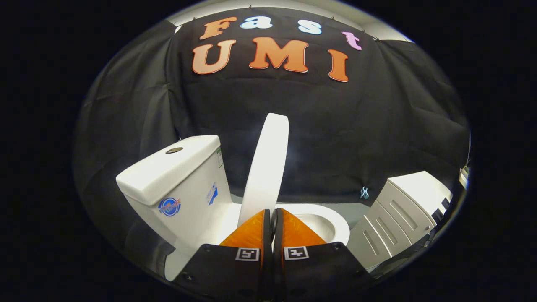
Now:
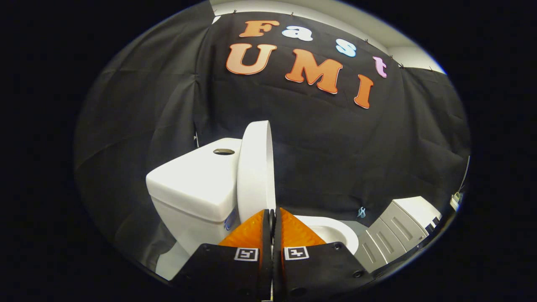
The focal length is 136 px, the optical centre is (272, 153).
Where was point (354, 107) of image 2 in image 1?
[330, 82]
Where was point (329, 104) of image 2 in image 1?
[302, 84]
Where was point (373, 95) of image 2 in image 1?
[350, 68]
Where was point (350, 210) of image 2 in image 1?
[351, 191]
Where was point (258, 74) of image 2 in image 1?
[223, 70]
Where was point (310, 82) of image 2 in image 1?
[276, 65]
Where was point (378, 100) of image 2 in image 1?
[357, 72]
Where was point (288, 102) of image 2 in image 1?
[258, 90]
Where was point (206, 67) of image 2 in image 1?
[176, 74]
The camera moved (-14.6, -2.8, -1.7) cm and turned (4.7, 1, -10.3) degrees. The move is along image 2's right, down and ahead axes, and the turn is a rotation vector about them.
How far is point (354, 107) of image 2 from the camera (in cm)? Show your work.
Match in image 1: (330, 82)
Lens distortion: too large to triangulate
Depth ≈ 90.5 cm
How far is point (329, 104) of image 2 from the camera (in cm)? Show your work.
Match in image 1: (302, 84)
Lens distortion: too large to triangulate
Depth ≈ 91.4 cm
